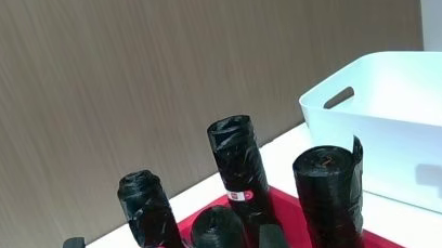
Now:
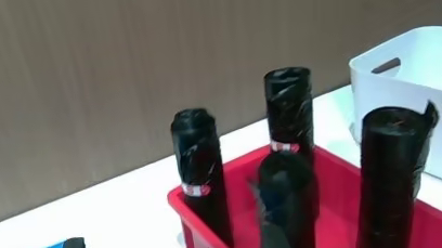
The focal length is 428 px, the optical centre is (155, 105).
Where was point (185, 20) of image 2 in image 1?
[137, 80]
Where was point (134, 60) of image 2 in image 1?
[92, 126]
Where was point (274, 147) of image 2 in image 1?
[230, 197]
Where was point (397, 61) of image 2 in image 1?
[349, 90]
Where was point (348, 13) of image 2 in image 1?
[299, 50]
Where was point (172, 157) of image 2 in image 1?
hidden
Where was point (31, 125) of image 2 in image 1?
out of view
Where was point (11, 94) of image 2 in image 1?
out of view
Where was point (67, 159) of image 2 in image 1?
[38, 233]
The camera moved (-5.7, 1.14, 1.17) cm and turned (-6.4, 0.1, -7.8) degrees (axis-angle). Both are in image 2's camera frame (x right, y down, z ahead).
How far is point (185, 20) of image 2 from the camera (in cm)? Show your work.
Same point in image 1: (137, 80)
Lens distortion: small
With the camera's turn undone = (137, 80) rotated by (6.4, -0.1, 7.8) degrees = (143, 29)
Shift in x = 143 − 185 = -42 px
Pixels from centre = 143 − 155 = -12 px
Depth = (focal length × move right − pixels from centre × move ahead) / shift = (428 × (-5.7) − (-12) × 1.17) / (-42) = (-2439.6 − (-14.04)) / (-42) = -2425.56 / (-42) = 57.8 cm
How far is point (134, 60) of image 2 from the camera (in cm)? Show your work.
Same point in image 1: (92, 126)
Lens distortion: small
With the camera's turn undone = (92, 126) rotated by (6.4, -0.1, 7.8) degrees = (92, 69)
Shift in x = 92 − 134 = -42 px
Pixels from centre = 92 − 155 = -63 px
Depth = (focal length × move right − pixels from centre × move ahead) / shift = (428 × (-5.7) − (-63) × 1.17) / (-42) = (-2439.6 − (-73.71)) / (-42) = -2365.89 / (-42) = 56.3 cm
